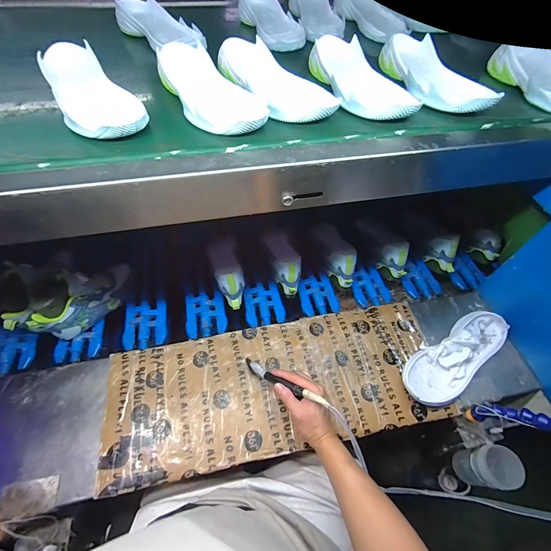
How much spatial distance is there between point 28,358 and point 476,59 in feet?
3.965

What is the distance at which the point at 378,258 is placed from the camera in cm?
76.2

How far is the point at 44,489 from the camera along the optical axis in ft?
1.570

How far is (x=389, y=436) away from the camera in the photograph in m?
1.249

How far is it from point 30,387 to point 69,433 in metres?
0.132

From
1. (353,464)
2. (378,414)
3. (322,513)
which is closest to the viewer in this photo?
(353,464)

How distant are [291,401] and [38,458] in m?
0.444

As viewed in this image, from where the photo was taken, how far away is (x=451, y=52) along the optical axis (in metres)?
0.687

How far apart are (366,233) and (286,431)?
0.592 m

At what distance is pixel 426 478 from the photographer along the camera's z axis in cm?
108.0

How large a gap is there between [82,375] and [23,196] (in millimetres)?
398

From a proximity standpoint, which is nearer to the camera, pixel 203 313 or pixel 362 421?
pixel 362 421

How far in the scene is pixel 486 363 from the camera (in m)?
0.618

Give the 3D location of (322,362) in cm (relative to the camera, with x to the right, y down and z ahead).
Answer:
(9.7, 18.0, 60.9)

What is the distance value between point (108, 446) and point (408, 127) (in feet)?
2.353

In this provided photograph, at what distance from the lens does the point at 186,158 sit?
373 millimetres

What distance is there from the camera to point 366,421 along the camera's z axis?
0.555 m

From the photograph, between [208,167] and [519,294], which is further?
[519,294]

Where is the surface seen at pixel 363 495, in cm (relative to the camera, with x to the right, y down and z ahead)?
(12.2, 30.4, 40.7)

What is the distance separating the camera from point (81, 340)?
0.658 meters

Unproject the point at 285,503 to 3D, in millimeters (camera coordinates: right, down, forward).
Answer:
(18, 401, 517)

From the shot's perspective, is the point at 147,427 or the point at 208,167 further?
the point at 147,427

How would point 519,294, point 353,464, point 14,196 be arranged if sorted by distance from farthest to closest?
point 519,294 > point 353,464 > point 14,196
